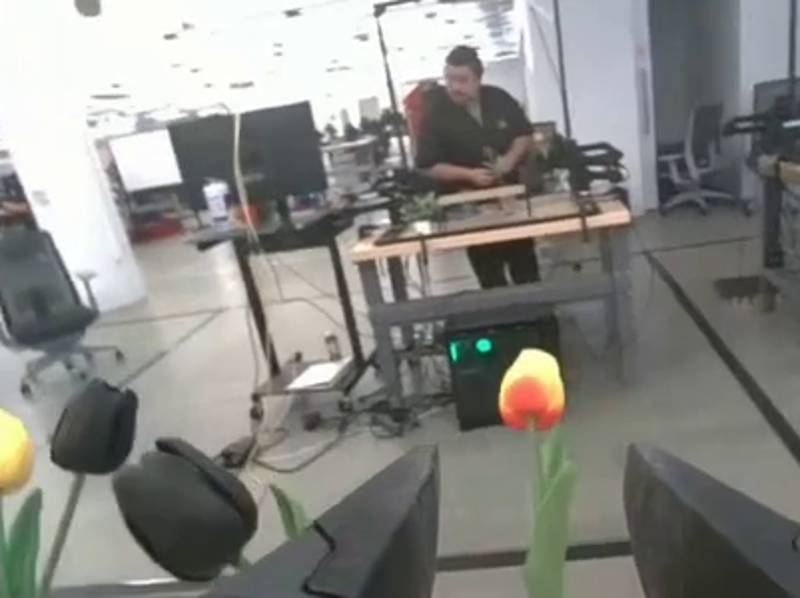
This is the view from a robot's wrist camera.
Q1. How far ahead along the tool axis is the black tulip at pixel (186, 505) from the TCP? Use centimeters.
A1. 7.1 cm

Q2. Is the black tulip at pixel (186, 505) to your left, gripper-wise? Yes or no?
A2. yes

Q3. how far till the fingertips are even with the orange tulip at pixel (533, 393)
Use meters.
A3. 0.201 m

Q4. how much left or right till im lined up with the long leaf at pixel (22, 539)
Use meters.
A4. 0.229 m to the left

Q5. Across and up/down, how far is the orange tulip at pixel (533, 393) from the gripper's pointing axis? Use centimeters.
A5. 2.0 cm to the right; 7.6 cm down

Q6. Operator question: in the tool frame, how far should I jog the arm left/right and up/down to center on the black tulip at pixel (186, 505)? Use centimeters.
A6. 9.7 cm to the left; 5.6 cm down

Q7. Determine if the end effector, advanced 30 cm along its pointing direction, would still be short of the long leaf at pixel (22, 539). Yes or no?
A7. no

